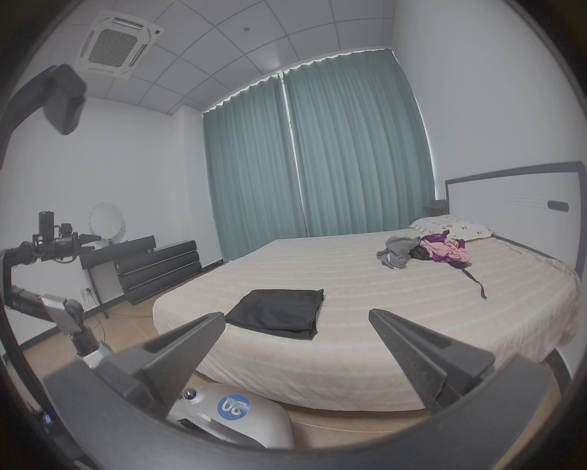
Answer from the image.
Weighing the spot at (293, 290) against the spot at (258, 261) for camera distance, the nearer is the spot at (293, 290).
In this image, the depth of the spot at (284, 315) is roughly 0.458 m.
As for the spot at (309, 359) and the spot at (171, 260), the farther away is the spot at (171, 260).
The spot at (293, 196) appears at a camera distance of 2.068 m.
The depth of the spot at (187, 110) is 1.967 m.
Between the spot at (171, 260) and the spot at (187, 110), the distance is 2.506 m.
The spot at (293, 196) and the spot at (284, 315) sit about 1.779 m from each other.
